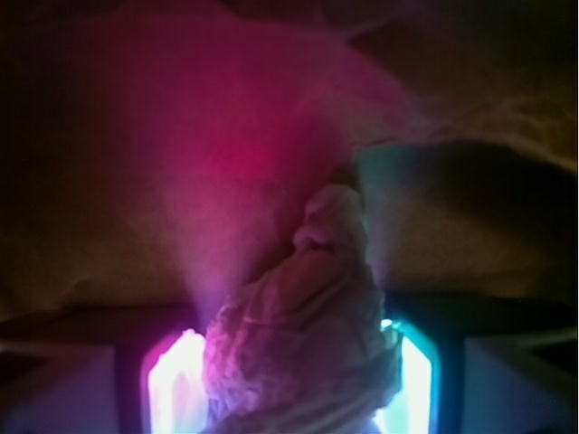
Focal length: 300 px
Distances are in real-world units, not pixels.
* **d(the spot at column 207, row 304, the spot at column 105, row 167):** 39 millimetres
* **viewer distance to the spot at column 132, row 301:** 70 millimetres
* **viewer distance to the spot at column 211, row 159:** 66 millimetres
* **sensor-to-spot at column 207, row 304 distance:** 71 millimetres
